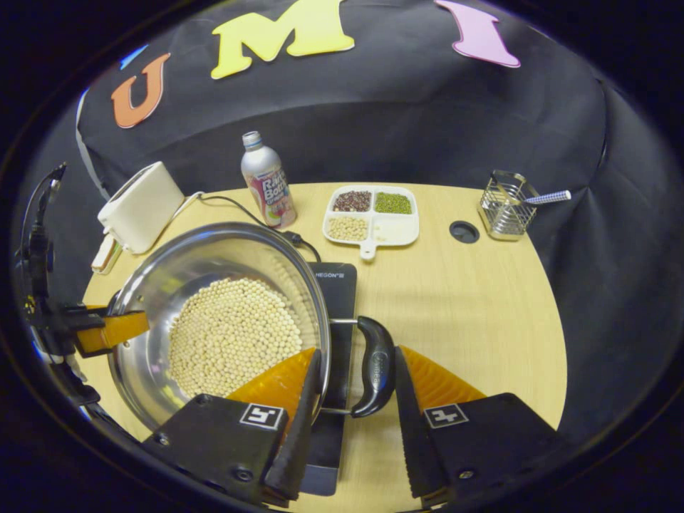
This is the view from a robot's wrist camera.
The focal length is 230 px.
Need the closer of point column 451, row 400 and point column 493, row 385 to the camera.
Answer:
point column 451, row 400
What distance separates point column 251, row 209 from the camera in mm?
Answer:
475mm
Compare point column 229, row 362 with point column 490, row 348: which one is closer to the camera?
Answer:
point column 229, row 362
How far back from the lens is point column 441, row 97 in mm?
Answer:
359mm
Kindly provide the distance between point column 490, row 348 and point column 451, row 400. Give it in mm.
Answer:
208mm
